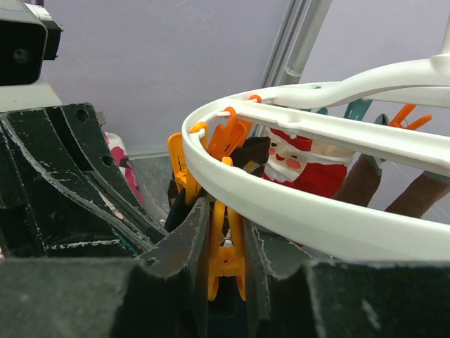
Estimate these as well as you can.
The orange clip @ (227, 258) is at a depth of 5.4 inches.
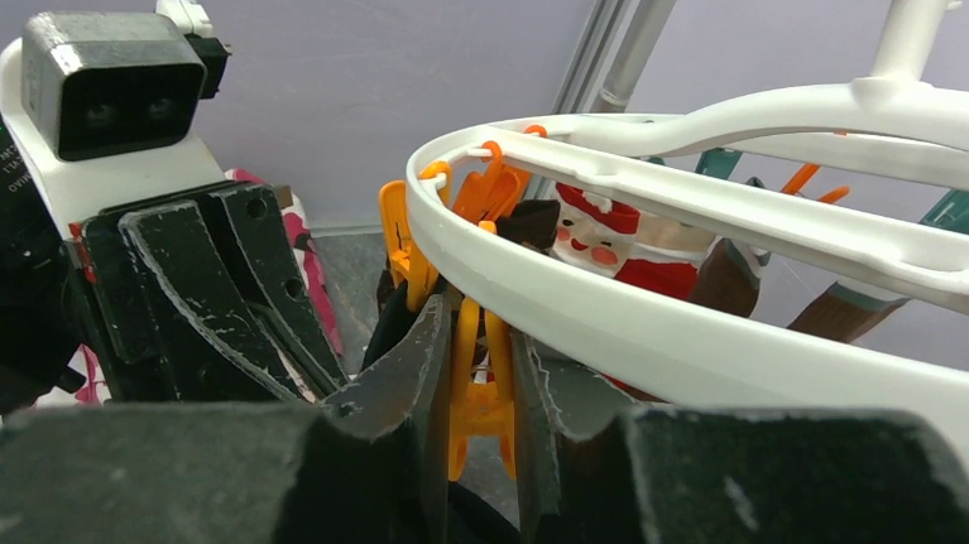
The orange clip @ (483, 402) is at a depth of 5.1 inches.
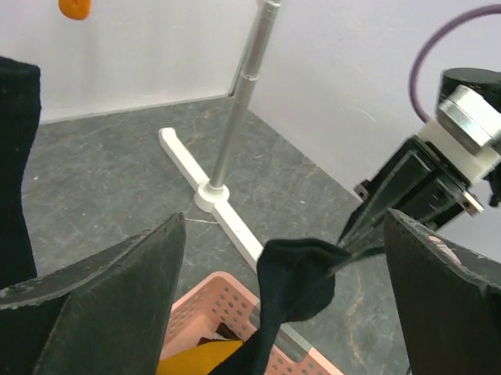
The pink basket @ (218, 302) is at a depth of 18.2 inches.
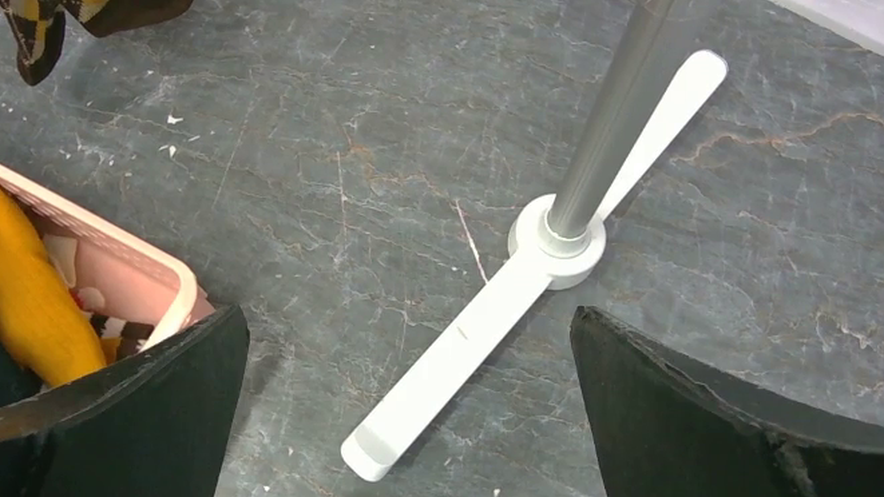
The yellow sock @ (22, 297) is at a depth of 12.4 inches.
